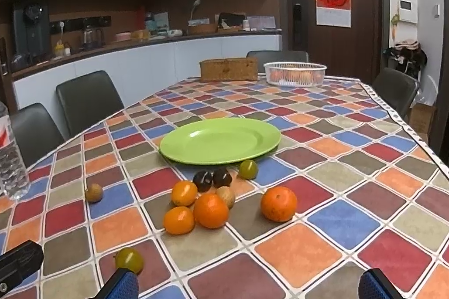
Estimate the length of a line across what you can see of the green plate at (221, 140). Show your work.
Real span ≈ 21.8 cm
Opposite edges: (160, 145), (280, 137)
Apparent span = √((280 − 160)² + (145 − 137)²) = 120 px
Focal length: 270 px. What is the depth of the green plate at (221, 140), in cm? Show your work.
Depth = focal length × real span ÷ apparent span = 270 × 21.8 ÷ 120 = 49.0 cm
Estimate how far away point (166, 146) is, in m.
0.464
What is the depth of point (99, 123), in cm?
70.8
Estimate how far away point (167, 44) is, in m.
1.871
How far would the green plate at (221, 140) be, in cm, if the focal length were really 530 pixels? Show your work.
Depth = focal length × real span ÷ apparent span = 530 × 21.8 ÷ 120 = 96.3 cm
